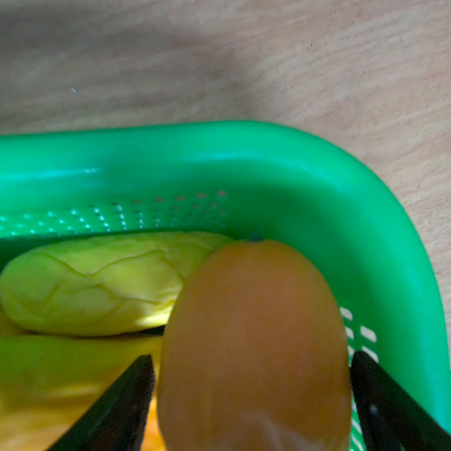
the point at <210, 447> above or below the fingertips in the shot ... below
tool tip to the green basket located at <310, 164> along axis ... 20 mm
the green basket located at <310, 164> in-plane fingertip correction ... 21 mm right, 67 mm up
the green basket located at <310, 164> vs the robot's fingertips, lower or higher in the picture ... higher
